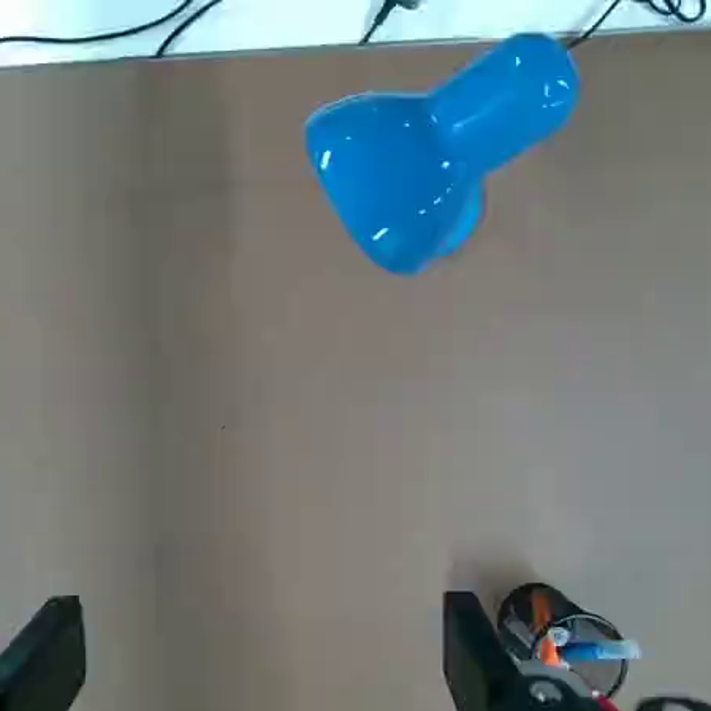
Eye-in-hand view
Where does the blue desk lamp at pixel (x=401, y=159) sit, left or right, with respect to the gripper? right
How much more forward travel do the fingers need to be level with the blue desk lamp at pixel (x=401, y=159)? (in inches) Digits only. 7.3
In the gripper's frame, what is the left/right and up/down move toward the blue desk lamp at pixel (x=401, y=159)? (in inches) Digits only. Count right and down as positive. 2.3, -6.0
